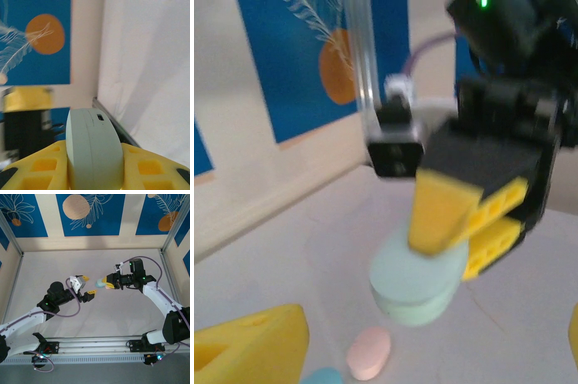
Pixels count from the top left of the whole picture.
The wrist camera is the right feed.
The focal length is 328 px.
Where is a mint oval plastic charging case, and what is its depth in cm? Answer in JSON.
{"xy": [416, 282], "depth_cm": 14.3}
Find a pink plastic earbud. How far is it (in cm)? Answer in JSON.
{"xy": [368, 351], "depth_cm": 36.1}
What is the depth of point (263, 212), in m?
0.65
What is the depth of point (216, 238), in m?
0.57
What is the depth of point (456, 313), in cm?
43.6
